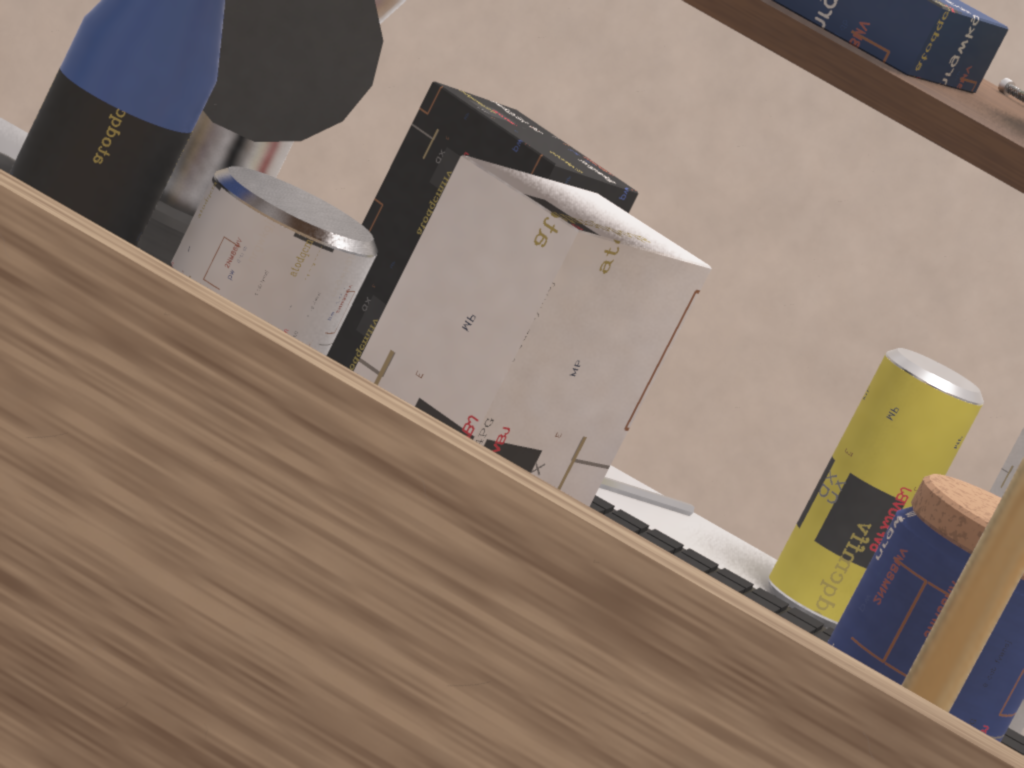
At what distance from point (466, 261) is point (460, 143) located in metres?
0.256

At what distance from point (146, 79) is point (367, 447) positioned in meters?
0.480

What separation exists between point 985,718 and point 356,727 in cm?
53.4

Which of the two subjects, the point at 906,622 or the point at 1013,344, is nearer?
the point at 906,622

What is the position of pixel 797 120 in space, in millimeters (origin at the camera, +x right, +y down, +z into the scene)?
(298, -275, 4610)

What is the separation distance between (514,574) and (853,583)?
0.831 meters

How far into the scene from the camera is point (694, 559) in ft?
6.761

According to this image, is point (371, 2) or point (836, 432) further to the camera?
point (836, 432)

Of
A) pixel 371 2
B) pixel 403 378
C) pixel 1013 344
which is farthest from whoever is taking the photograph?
pixel 1013 344

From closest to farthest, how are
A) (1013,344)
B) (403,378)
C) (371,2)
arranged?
(403,378), (371,2), (1013,344)

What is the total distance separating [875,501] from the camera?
212.5 centimetres

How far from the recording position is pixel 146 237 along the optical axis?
2.131 metres

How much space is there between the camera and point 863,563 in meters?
2.132

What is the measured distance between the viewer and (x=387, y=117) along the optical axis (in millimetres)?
4732

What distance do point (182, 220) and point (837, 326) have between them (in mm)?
2526

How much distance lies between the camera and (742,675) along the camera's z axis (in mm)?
1300

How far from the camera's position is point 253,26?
6.952 ft

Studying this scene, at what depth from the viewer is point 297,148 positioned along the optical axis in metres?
4.762

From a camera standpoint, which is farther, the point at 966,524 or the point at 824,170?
the point at 824,170

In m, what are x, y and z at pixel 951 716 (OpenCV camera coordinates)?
(0.129, 0.098, 1.300)

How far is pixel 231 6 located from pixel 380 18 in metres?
0.086

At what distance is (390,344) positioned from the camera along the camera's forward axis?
177.4 centimetres

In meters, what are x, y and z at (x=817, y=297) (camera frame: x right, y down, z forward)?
(0.320, -0.090, 4.616)
